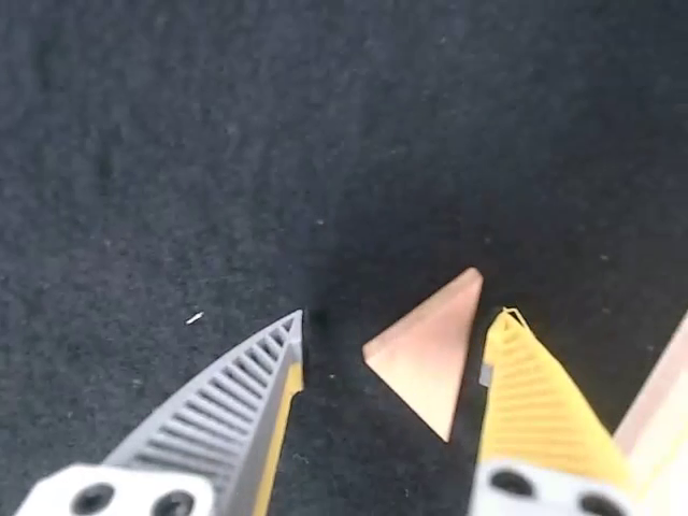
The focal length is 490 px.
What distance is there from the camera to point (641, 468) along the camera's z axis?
13.4cm

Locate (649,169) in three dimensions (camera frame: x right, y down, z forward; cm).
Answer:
(7.0, -1.8, 10.9)

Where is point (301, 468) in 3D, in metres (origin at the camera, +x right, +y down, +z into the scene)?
(-0.009, 0.061, 0.137)

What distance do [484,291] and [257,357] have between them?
5.6cm

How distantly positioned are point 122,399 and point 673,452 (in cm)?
14.8

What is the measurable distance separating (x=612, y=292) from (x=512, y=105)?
0.053m

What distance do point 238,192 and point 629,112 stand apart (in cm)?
8.6

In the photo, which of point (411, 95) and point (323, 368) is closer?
point (411, 95)

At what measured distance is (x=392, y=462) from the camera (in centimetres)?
13.7

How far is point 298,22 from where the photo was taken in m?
0.098

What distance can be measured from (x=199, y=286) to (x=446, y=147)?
0.216 feet

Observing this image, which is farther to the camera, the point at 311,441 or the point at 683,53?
the point at 311,441

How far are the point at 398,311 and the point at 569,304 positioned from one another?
0.137 ft

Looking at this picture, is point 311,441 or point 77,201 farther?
point 311,441

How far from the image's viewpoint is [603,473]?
77mm

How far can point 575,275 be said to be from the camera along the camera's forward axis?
0.118 m

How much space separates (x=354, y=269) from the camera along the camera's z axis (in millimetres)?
116

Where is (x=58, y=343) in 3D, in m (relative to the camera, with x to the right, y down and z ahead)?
(-0.068, 0.023, 0.123)

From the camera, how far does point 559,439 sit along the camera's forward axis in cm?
8.4

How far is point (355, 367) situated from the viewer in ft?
0.413

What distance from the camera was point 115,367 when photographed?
12.5cm
